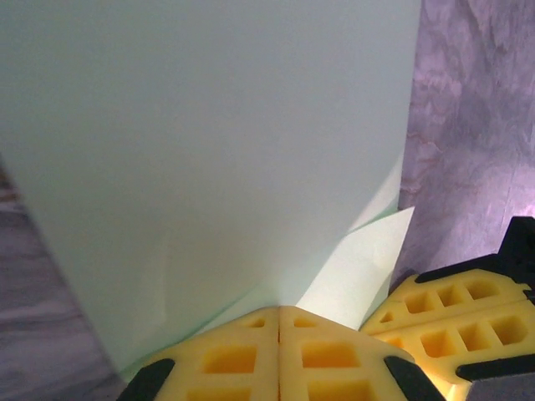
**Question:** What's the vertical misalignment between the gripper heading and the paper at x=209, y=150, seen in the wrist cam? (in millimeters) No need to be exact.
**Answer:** Estimate: 52 mm up.

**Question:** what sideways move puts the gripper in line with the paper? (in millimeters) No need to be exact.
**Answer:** Looks like 14 mm left.

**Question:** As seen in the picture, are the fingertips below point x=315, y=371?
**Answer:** No.

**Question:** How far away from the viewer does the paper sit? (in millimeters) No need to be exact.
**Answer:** Roughly 66 mm.

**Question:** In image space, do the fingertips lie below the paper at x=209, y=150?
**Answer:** Yes.

